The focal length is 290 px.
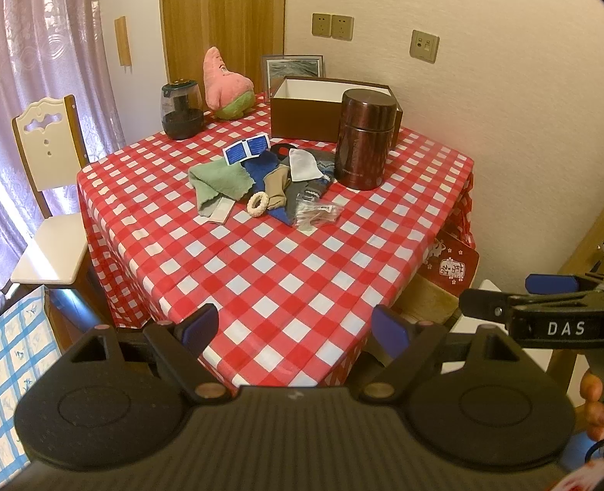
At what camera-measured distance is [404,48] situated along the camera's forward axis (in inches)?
26.60

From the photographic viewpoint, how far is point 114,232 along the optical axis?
1.524 feet

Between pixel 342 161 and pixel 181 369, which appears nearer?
pixel 181 369

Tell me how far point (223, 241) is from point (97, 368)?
41.9 cm

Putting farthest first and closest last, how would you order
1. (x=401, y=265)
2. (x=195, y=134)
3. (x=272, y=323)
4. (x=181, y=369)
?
(x=195, y=134) > (x=401, y=265) > (x=272, y=323) > (x=181, y=369)

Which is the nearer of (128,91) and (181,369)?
(181,369)

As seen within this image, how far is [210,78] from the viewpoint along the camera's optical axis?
0.736 metres

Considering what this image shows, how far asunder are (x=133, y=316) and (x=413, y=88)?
1.238 meters

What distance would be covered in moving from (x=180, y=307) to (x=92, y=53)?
4.853ft

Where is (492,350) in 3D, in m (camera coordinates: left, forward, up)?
(-0.064, 0.077, -0.036)

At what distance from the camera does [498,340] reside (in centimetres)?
7.6

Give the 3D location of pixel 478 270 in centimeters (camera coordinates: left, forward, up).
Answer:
(-65.7, 92.7, -9.6)

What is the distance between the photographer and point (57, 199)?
1158 mm

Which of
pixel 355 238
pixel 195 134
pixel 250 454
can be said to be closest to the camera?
pixel 250 454

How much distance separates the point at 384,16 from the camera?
64.4 centimetres

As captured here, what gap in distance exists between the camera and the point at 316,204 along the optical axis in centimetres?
52.5

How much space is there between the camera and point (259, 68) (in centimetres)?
91.8

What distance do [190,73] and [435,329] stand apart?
932mm

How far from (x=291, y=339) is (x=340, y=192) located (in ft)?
1.092

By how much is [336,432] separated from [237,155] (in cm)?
55.6

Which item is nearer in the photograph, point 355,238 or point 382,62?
point 355,238

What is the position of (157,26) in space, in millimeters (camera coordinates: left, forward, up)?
(419, 576, 638)

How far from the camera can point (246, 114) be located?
0.836 meters
